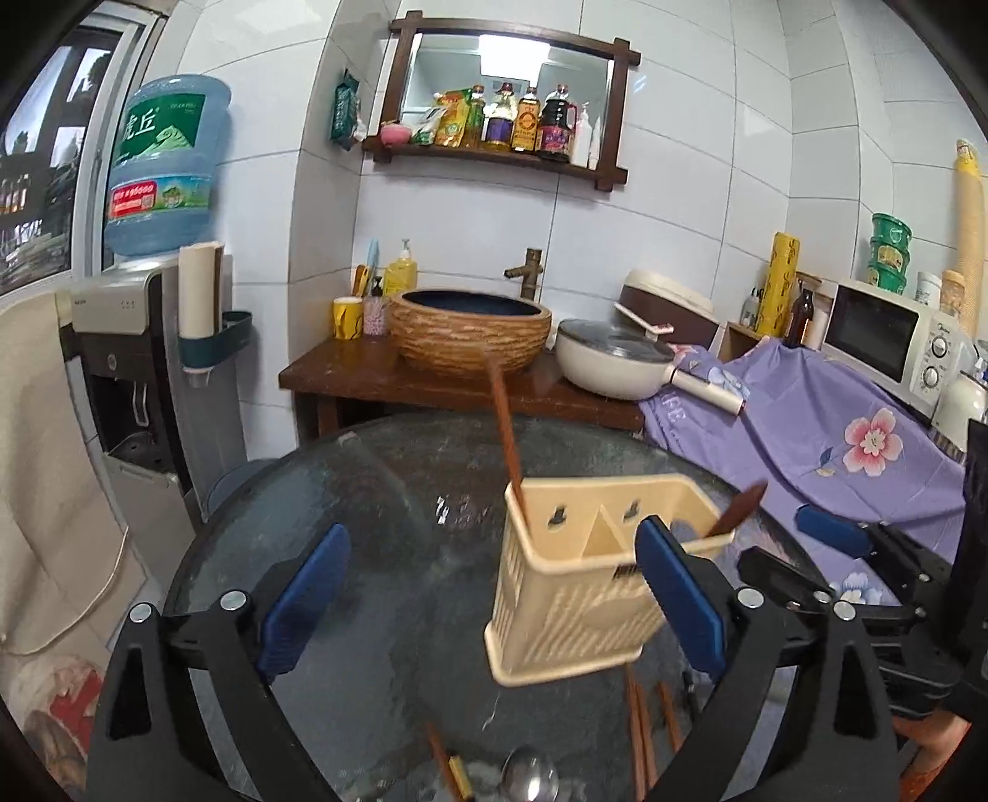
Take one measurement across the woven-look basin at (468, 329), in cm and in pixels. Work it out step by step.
Actual size ≈ 35.5 cm
Edge pixels: (385, 325), (544, 345)
Size in pixels = √((544 - 385)² + (345 - 325)²) = 160 px
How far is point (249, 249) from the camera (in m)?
0.649
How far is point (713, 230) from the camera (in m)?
1.001
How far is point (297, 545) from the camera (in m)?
0.335
